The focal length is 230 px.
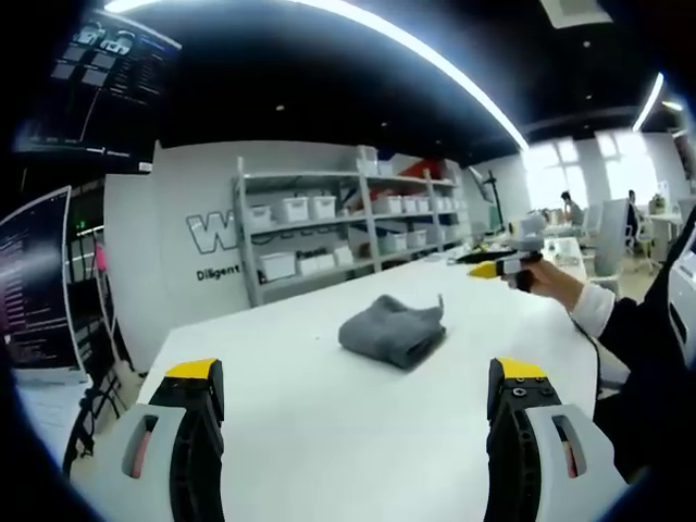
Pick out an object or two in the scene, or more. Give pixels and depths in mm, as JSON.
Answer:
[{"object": "white table", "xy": [326, 435], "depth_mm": 226}, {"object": "folded grey towel", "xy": [392, 330], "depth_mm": 411}]

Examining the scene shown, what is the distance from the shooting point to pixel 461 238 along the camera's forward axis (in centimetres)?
451.2

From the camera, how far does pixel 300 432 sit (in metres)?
0.235

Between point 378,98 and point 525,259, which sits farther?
point 378,98

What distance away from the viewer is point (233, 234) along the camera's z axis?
2.461 meters

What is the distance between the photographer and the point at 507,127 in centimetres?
296.4

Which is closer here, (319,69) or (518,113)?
(319,69)

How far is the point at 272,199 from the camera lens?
8.927 feet

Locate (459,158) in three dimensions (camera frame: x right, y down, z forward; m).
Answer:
(2.713, -2.571, 4.991)

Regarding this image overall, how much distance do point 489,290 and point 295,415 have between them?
668mm

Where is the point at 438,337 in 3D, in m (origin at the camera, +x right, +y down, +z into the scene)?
(0.183, 0.165, 0.446)

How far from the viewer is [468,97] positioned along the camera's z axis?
258.2 cm

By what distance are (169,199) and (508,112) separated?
18.304 ft

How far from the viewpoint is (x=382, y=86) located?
228.6 centimetres

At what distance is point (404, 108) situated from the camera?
110.72 inches

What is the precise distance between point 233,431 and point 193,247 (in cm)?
254.1

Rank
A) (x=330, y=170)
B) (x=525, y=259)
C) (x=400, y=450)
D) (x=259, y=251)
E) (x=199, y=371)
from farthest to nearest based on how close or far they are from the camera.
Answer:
(x=330, y=170) > (x=259, y=251) > (x=525, y=259) > (x=400, y=450) > (x=199, y=371)

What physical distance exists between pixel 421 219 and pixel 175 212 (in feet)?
13.306
